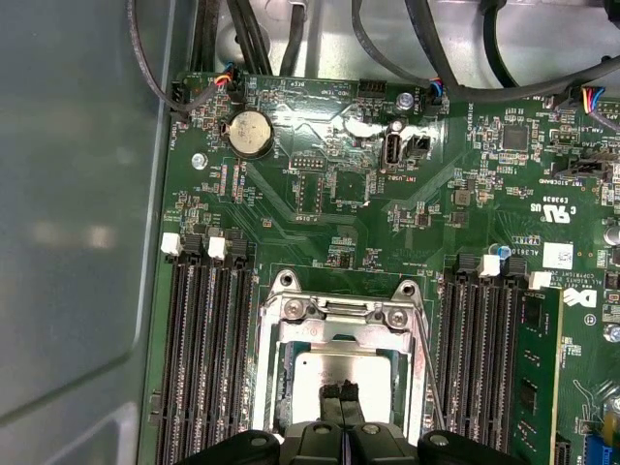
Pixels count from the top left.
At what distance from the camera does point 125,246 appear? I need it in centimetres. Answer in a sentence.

From the lens, point 125,246 is about 15.8 centimetres away.

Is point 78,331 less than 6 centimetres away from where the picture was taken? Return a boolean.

false

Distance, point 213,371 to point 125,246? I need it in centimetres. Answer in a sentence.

The vector from point 213,371 to point 125,246 has a length of 6.9 centimetres.

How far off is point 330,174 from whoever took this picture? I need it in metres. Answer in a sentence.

Measured from the camera, point 330,174 is 0.179 metres away.

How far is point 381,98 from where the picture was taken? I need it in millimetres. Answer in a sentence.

From the lens, point 381,98 is about 180 millimetres away.

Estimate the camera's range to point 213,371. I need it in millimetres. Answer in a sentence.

In this image, the depth of point 213,371 is roughly 176 millimetres.

